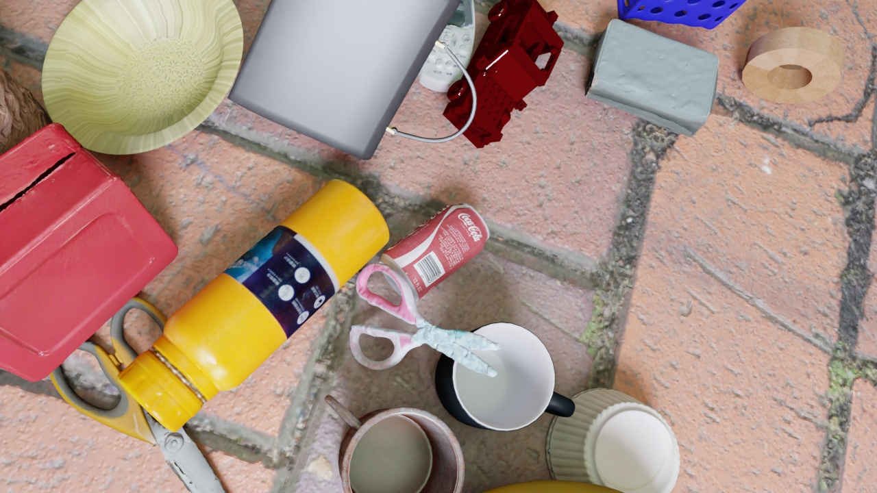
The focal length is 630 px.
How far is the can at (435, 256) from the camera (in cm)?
57.7
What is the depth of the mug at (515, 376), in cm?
53.9
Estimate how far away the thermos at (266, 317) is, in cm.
51.9
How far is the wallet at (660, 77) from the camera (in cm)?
66.8
